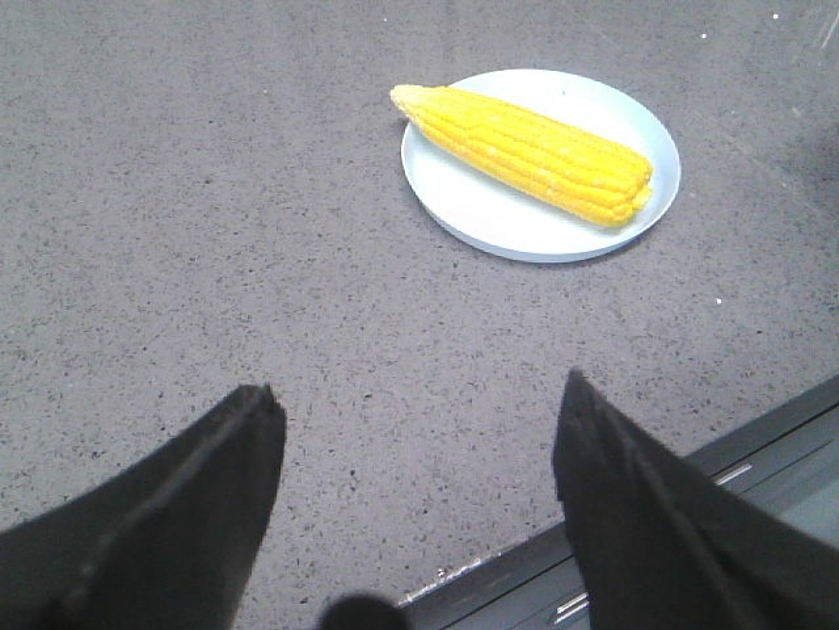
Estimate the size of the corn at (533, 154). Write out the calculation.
True size ≈ 18.0 cm
Edges: (392, 99), (648, 199)
Size in pixels = √((648 − 392)² + (199 − 99)²) = 275 px
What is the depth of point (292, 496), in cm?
30.6
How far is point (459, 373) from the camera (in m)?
0.35
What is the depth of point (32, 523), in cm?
7.1
